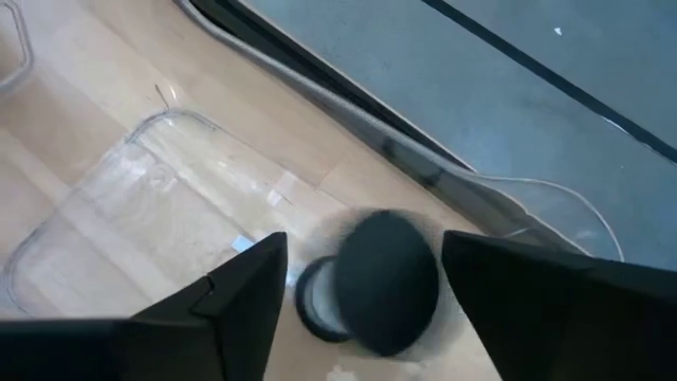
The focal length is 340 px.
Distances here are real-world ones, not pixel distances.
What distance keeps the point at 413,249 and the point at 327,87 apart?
16.4 centimetres

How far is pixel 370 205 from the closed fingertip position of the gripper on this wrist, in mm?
119

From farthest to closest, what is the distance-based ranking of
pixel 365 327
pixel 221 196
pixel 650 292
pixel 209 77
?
pixel 209 77 → pixel 221 196 → pixel 365 327 → pixel 650 292

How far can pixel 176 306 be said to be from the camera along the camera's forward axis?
61 millimetres

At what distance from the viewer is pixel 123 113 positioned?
0.228 m

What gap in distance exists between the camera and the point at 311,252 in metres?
0.211

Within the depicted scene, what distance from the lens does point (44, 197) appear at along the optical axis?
0.203m

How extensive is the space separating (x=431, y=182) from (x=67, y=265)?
22.6cm

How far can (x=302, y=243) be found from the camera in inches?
8.36

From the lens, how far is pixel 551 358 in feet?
0.206

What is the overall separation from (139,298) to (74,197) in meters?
0.075

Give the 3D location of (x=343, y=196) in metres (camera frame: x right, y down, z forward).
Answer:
(0.004, 0.005, 0.227)

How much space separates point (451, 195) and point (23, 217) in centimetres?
26.2

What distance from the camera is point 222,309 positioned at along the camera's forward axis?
0.060m

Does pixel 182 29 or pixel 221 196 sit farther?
pixel 182 29

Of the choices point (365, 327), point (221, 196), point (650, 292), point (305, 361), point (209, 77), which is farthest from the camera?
point (209, 77)

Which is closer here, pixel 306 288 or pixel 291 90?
pixel 306 288

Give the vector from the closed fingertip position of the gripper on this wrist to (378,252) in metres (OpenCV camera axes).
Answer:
(0.003, 0.002, 0.003)

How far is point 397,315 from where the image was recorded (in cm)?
10.6

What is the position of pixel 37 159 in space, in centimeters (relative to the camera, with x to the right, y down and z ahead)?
(-18.5, -1.8, 21.0)

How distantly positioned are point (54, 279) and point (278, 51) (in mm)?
197

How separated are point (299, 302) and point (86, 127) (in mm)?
178

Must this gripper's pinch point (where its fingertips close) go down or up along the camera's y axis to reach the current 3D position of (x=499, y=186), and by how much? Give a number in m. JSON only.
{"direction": "up", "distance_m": 0.020}

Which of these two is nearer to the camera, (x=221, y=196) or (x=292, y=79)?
(x=221, y=196)

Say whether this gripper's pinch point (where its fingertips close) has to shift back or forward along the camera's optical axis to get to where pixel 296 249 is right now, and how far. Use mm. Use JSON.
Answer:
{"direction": "forward", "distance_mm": 102}

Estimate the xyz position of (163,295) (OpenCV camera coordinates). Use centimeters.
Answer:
(-9.8, 6.0, 19.2)

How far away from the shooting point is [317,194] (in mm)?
225
